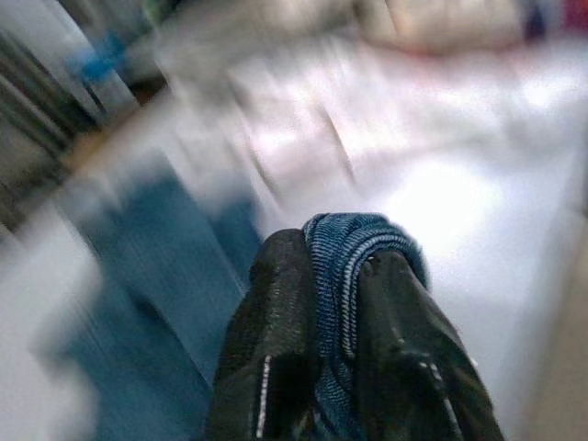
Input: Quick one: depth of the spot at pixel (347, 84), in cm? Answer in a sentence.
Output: Measured from the camera, the spot at pixel (347, 84) is 37.3 cm away.
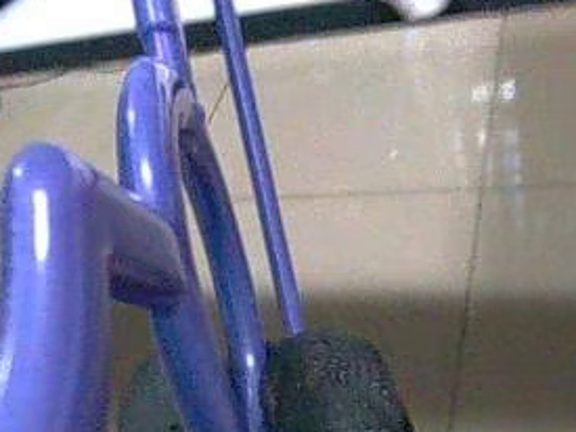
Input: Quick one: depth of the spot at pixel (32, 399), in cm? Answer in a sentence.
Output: Measured from the camera, the spot at pixel (32, 399) is 5.2 cm away.
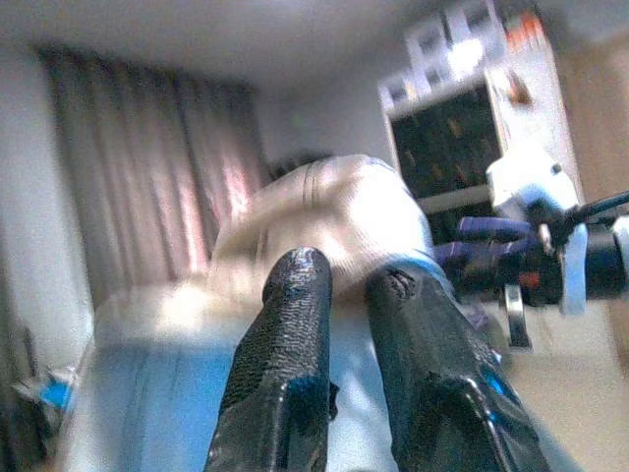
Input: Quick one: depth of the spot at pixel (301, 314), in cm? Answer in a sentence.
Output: Measured from the camera, the spot at pixel (301, 314) is 6.9 cm away.
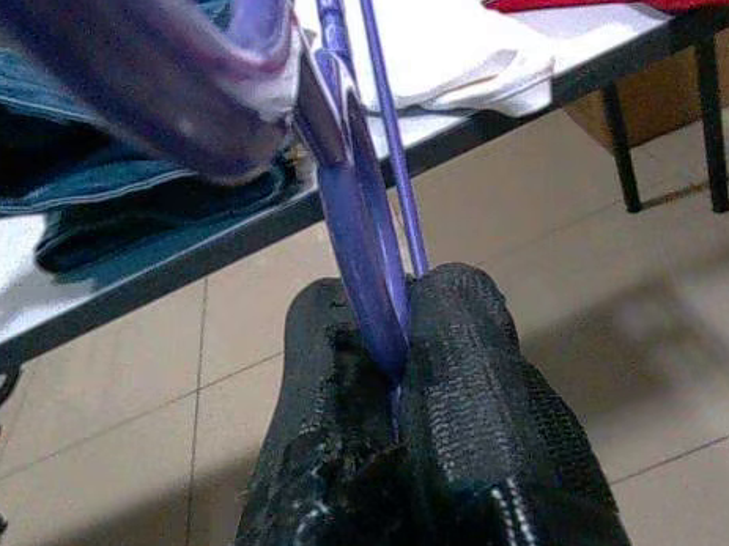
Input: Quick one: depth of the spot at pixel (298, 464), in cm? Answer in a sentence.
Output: Measured from the camera, the spot at pixel (298, 464) is 5.7 cm away.
